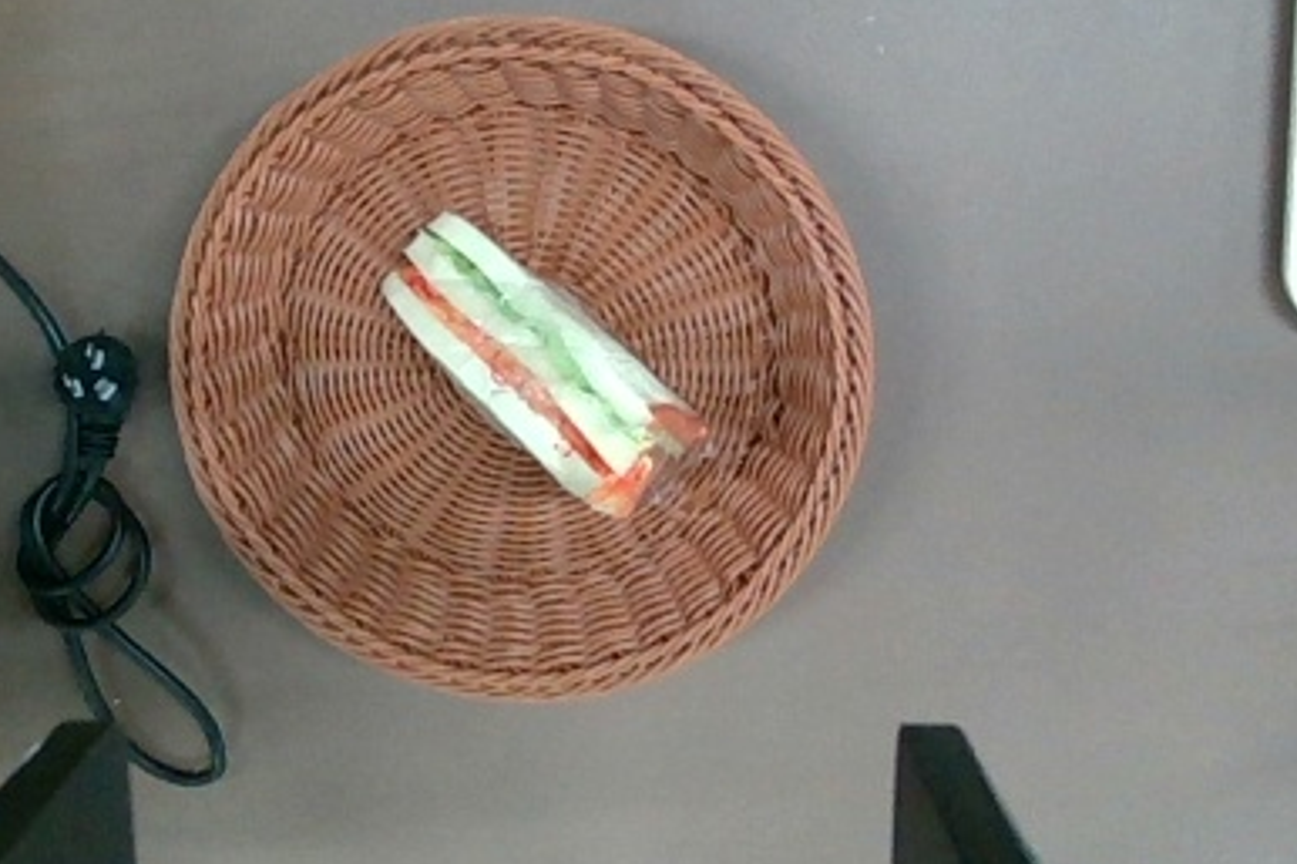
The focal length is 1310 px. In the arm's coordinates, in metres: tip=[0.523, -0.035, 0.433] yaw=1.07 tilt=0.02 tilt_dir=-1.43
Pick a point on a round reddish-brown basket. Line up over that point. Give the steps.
Round reddish-brown basket: pixel (630, 179)
Where the gripper would land: (605, 272)
Offset right in the picture ≈ 0.011 m
Offset up in the picture ≈ 0.040 m
Picture right, in the arm's axes = (cos(yaw), sin(yaw)) = (cos(1.07), sin(1.07)) = (0.480, 0.877)
Picture up, in the arm's axes = (-sin(yaw), cos(yaw)) = (-0.877, 0.480)
Move = offset right × picture right + offset up × picture up = 0.011 × (0.480, 0.877) + 0.040 × (-0.877, 0.480) = (-0.030, 0.029) m
Target = tip + move = (0.523, -0.035) + (-0.030, 0.029) = (0.493, -0.006) m
Distance to move = √((-0.030)² + 0.029²) = 0.042 m
Lined up before the move (within 0.02 m)? 0.042 ≥ 0.02, so no
